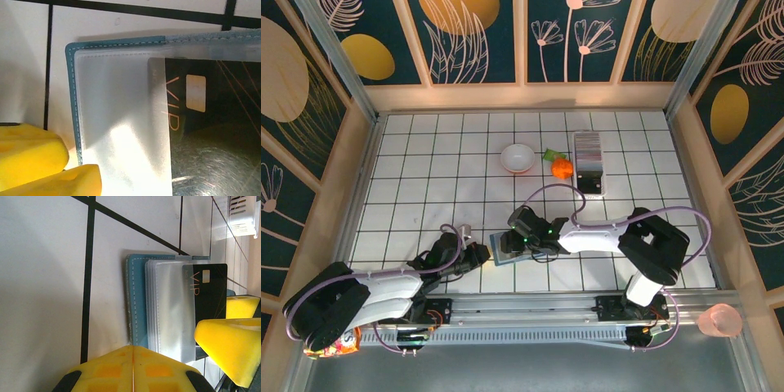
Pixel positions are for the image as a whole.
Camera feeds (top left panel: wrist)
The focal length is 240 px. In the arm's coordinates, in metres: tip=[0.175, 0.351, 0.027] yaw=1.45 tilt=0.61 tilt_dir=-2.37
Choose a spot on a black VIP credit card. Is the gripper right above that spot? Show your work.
Black VIP credit card: at (228, 140)
Where the gripper would land: (176, 167)
Offset right in the image ≈ 0.026 m
Offset up in the image ≈ 0.020 m
Image right, in the arm's axes = (cos(yaw), sin(yaw)) = (cos(1.45), sin(1.45)) = (0.121, 0.993)
Image up, in the arm's axes = (-sin(yaw), cos(yaw)) = (-0.993, 0.121)
Move = offset right × image right + offset up × image up = 0.026 × (0.121, 0.993) + 0.020 × (-0.993, 0.121) = (-0.017, 0.028) m
New position = tip + move = (0.175, 0.351) + (-0.017, 0.028) = (0.158, 0.379) m
Distance to move = √((-0.017)² + 0.028²) = 0.033 m
Lined up (within 0.02 m)? 0.033 ≥ 0.02, so no
